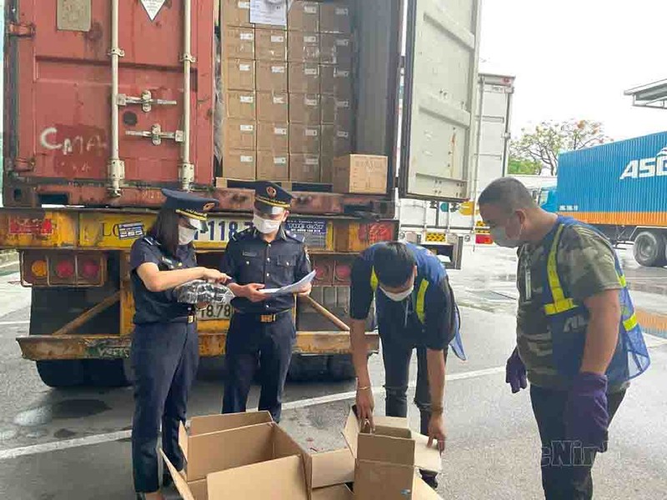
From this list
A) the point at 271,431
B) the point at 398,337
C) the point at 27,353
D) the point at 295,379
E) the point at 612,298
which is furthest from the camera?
the point at 295,379

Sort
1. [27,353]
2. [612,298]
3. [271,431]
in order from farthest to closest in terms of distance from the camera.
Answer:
[27,353]
[271,431]
[612,298]

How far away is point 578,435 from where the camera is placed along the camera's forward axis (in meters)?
1.98

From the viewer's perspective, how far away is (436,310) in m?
2.68

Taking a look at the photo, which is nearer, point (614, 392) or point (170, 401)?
point (614, 392)

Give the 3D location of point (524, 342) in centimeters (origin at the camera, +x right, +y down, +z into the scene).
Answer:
(79, 38, 233)

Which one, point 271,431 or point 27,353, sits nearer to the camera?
point 271,431

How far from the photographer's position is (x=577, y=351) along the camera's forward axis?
2.08 meters

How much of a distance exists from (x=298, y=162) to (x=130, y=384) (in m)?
2.25

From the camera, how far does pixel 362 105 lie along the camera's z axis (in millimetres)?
4453

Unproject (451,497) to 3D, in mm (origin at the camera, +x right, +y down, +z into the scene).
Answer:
(630, 1320, 3002)

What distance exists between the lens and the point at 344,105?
4.50 meters

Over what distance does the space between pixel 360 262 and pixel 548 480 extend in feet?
4.11

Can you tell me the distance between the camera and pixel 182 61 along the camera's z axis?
140 inches

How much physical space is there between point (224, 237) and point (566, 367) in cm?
234

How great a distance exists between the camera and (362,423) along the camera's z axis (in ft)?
8.80

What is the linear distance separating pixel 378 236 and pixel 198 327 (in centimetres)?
139

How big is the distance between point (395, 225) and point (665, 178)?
15.7 meters

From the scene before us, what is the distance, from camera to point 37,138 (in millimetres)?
3451

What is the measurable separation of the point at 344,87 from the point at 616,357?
10.1ft

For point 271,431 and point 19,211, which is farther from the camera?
point 19,211

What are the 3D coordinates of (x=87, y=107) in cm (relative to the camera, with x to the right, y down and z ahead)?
(-152, -88, 348)

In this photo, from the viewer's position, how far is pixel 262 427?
250 cm
